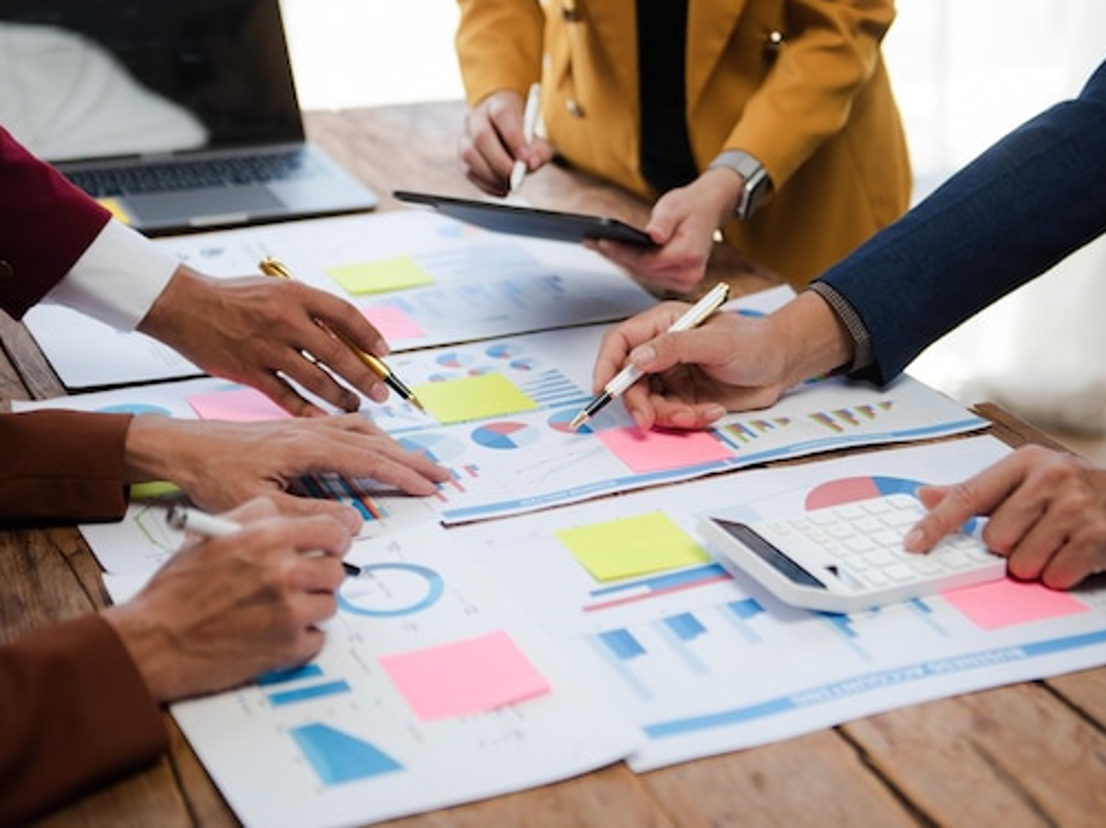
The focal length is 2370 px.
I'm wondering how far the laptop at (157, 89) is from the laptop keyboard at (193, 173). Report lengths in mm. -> 80 millimetres
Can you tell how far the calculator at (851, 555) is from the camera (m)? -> 1.294 metres
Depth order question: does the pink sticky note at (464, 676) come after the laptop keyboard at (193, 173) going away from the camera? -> no
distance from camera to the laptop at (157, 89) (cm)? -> 193.0 centimetres
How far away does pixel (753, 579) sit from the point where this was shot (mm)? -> 1286 millimetres
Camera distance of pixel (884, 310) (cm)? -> 154.1 centimetres
